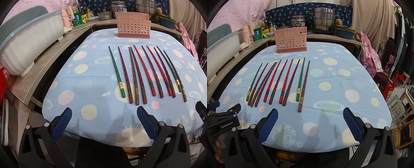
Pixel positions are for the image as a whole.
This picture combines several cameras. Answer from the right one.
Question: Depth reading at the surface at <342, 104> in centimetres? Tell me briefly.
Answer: Close to 18.7 centimeters.

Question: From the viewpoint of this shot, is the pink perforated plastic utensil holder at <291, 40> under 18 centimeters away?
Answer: Nope.

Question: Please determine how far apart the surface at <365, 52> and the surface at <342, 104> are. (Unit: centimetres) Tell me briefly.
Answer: That's roughly 96.3 centimeters.

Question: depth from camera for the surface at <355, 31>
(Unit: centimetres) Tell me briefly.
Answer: That's 88.9 centimeters.

